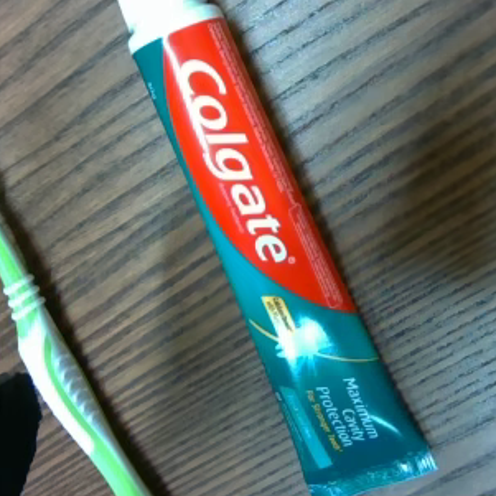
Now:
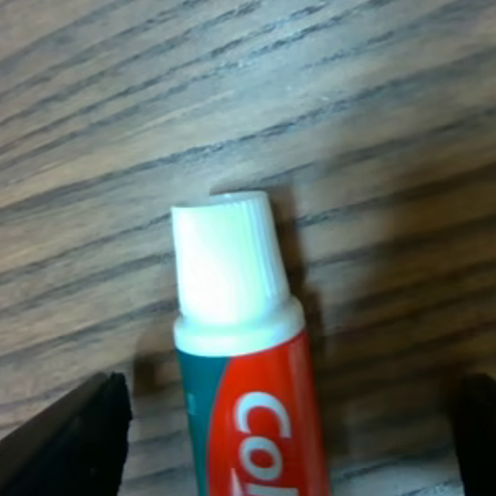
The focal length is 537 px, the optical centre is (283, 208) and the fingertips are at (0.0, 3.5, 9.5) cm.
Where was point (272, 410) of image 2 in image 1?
[208, 73]
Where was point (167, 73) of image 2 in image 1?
out of view
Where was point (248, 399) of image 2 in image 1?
[187, 67]
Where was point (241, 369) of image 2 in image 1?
[175, 43]
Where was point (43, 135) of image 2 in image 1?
out of view
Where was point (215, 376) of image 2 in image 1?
[158, 56]
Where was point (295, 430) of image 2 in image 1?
[229, 87]
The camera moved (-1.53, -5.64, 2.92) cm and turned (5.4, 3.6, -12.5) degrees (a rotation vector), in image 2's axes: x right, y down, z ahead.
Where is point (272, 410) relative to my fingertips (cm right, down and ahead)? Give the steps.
Match in image 1: (208, 73)
Lens distortion: small
Corrected for the turn = (208, 73) rotated by (-5.4, -3.6, 12.5) degrees = (201, 108)
Shift in y = 108 − 410 = -302 px
Pixels from centre = 108 − 208 = -100 px
Depth = (focal length × move down − pixels from centre × move ahead) ÷ shift = (537 × (-5.64) − (-100) × 2.92) ÷ (-302) = (-3028.68 − (-292)) ÷ (-302) = -2736.68 ÷ (-302) = 9.1 cm
Right of the camera = (x − centre x) × depth ÷ focal length = (272 − 283) × 9.1 ÷ 537 = -0.2 cm
Down from the camera = (y − centre y) × depth ÷ focal length = (410 − 208) × 9.1 ÷ 537 = 3.4 cm
Offset = (right, down, depth) − fingertips = (-0.2, 3.4, 9.1) − (0.0, 3.5, 9.5) = (-0.2, -0.1, -0.4) cm
Would the fingertips close on that exact spot? yes
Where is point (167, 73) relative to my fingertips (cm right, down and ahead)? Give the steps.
Match in image 1: out of view, so can't triangulate
Estimated depth ≈ 9.7 cm
Right of the camera = (x − centre x) × depth ÷ focal length = (167 − 283) × 9.7 ÷ 537 = -2.1 cm
Down from the camera = (y − centre y) × depth ÷ focal length = (73 − 208) × 9.7 ÷ 537 = -2.4 cm
Offset = (right, down, depth) − fingertips = (-2.1, -2.4, 9.7) − (0.0, 3.5, 9.5) = (-2.1, -5.9, 0.2) cm
Would the fingertips close on that exact spot? no
